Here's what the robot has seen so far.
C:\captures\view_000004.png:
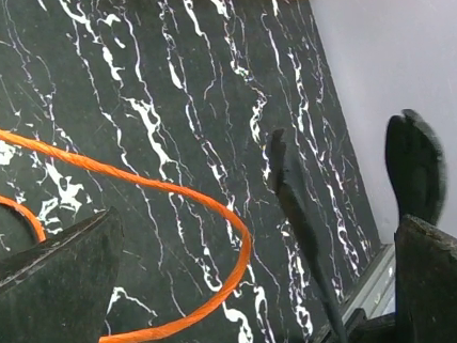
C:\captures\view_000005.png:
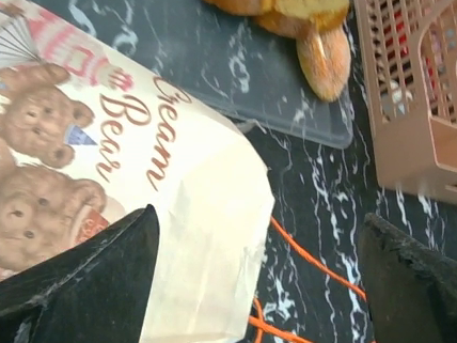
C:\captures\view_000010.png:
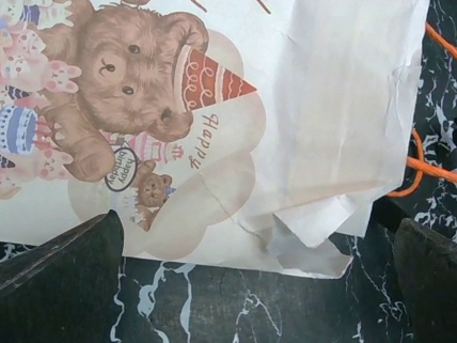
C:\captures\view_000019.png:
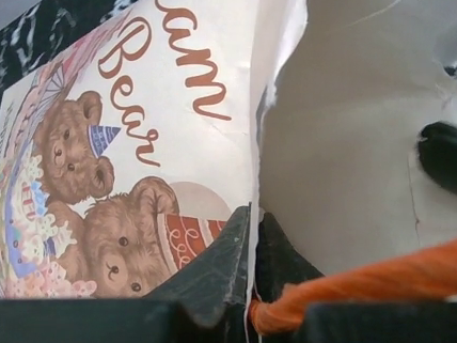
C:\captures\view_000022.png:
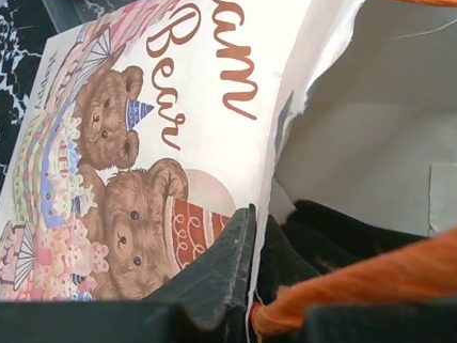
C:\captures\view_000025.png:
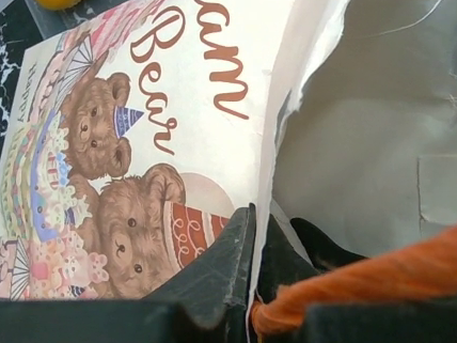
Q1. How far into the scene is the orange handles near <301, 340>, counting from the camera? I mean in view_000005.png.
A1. 17.6 in

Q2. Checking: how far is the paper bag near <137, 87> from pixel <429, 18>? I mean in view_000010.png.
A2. 10.9 in

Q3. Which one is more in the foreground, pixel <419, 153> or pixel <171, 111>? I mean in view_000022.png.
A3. pixel <171, 111>

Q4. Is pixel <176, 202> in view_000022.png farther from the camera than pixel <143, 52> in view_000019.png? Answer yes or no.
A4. no

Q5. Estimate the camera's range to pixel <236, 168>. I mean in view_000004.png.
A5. 19.3 in

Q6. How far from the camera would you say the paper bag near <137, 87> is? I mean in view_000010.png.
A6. 8.0 in

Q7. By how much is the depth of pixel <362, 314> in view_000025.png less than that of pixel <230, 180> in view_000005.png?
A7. 10.5 in

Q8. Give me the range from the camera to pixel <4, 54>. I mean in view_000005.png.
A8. 10.2 in

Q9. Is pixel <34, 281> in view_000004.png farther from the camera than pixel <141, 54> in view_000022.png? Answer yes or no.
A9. no

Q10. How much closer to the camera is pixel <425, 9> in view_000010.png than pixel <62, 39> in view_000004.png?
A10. 6.0 in

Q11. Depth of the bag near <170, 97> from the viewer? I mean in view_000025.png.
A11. 7.3 in

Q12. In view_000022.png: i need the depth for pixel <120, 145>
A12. 8.0 in

